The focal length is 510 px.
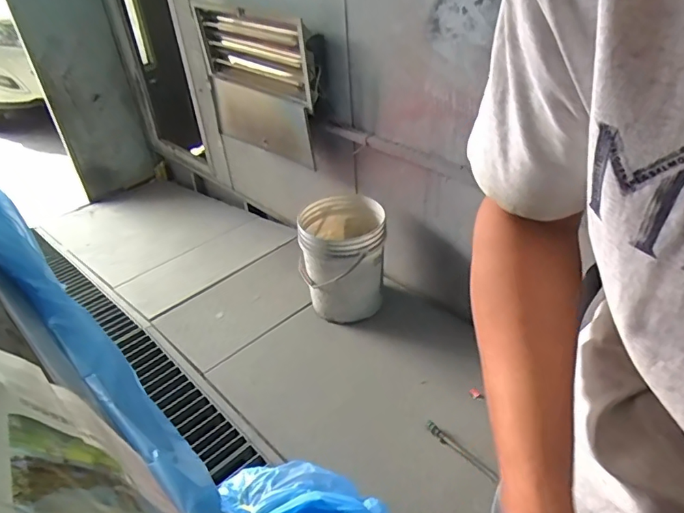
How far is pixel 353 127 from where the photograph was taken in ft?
5.92

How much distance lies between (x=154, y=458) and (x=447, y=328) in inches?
52.32

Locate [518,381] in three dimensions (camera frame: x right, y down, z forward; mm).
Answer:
(117, 83, 336)

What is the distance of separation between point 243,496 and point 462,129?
1.11 m

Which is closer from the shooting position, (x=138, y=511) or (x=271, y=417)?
(x=138, y=511)

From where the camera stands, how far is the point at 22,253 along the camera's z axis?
0.74 meters

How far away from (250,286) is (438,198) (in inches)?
32.84

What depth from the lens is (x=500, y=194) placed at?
1.252ft

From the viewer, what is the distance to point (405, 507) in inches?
48.78

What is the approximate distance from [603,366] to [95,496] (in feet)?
1.20

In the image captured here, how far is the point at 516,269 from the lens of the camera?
0.37 m

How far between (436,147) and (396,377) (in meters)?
0.72

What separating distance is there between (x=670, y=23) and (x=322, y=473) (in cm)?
122.1

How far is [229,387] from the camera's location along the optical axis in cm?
157.0

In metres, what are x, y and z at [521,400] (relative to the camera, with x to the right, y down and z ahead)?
(0.117, 0.093, 0.330)

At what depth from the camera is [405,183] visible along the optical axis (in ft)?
5.47

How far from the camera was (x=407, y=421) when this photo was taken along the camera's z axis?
4.785ft

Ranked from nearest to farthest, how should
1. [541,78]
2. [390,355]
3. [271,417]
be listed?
[541,78] < [271,417] < [390,355]

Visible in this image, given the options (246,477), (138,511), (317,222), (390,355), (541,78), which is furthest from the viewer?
(317,222)

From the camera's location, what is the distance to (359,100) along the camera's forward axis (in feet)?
5.71

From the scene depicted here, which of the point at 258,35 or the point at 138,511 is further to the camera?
the point at 258,35

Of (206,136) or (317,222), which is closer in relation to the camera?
(317,222)

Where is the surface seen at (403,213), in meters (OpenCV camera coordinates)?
(0.206, -0.144, 1.714)
